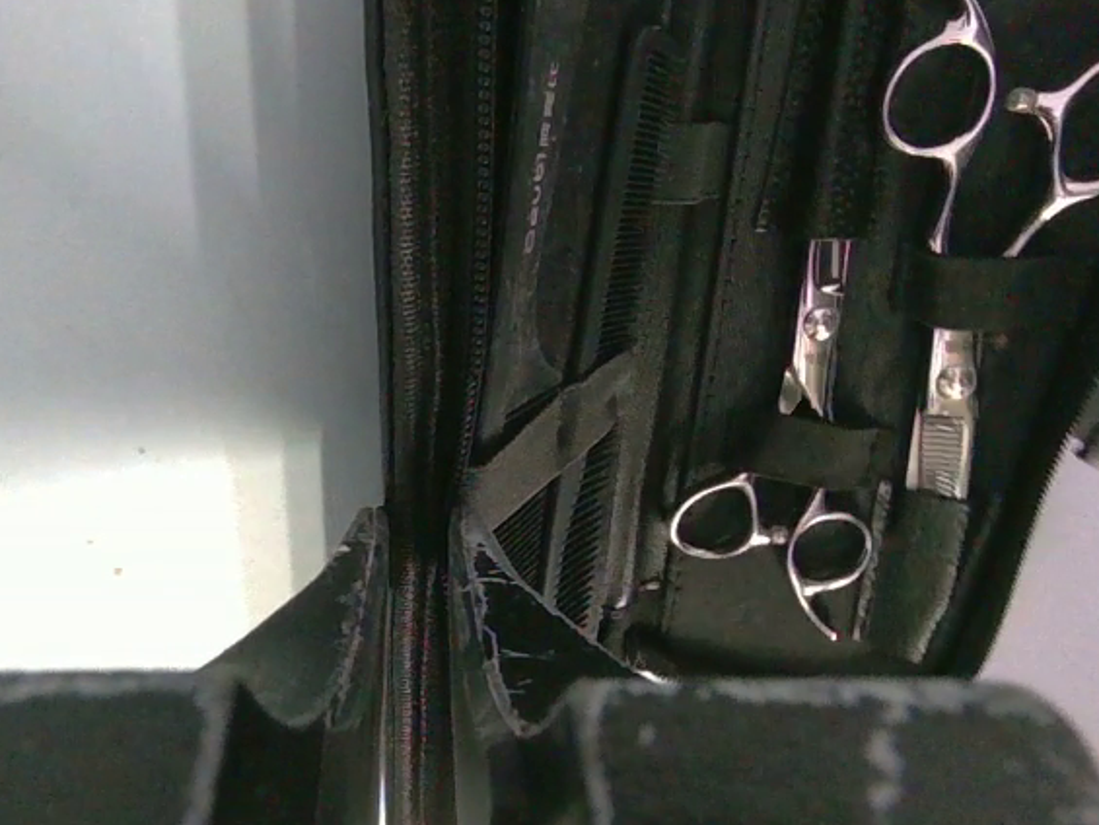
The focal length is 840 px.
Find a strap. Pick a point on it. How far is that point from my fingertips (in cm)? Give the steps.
Where the fingertips would meet: pixel (424, 532), depth ≈ 14.9 cm
Strap: pixel (992, 292), depth ≈ 18.8 cm
Forward = object depth − fingertip depth = 18.8 − 14.9 = 3.9 cm
Right of the fingertips ≈ 12.8 cm
Down from the fingertips ≈ -4.9 cm
Straight-line distance = √(forward² + right² + down²) = √(3.9² + 12.8² + (-4.9)²) = 14.2 cm
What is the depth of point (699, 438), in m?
0.22
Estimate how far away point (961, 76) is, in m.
0.18
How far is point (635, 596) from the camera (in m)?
0.23
